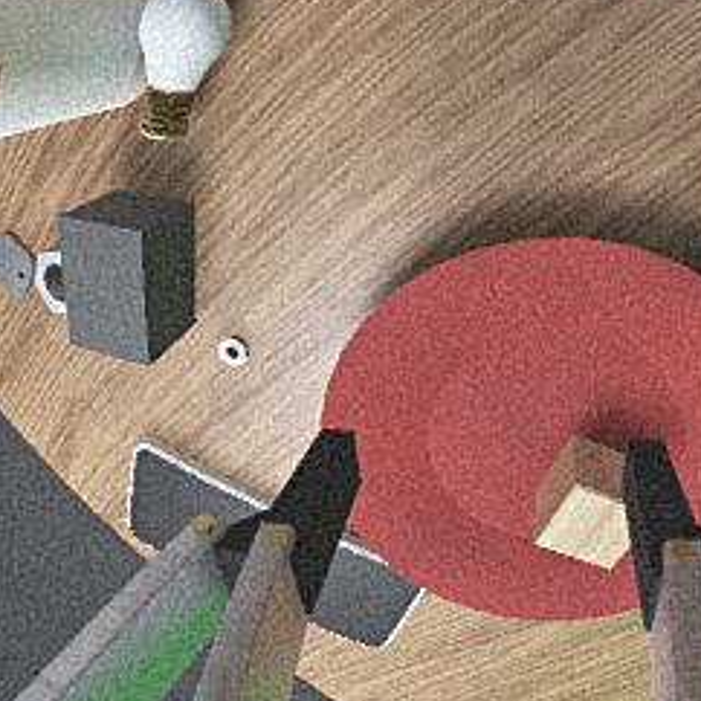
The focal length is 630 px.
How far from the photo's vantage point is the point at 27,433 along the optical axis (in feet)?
1.028

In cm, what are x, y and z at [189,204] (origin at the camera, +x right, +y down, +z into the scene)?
(-6.0, -5.1, 22.0)

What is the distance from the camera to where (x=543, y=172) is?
0.599 feet

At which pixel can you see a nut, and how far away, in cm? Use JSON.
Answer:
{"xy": [230, 354], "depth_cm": 24.5}

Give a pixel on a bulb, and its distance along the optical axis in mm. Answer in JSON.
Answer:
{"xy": [181, 53], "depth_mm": 172}

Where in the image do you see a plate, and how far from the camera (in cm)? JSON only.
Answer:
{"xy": [540, 378], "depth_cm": 21.1}

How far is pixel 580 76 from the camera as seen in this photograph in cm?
16.6

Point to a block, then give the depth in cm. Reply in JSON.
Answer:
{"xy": [128, 273], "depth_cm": 20.1}

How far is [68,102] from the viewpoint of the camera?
0.558ft

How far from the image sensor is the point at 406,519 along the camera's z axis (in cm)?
24.7

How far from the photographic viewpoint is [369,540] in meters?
0.250

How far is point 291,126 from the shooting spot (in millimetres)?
199

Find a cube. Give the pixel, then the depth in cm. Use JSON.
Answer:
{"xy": [583, 505], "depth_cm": 19.4}

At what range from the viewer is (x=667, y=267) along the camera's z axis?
167mm

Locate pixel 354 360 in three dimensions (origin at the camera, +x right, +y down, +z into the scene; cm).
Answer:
(0.1, 0.3, 21.2)
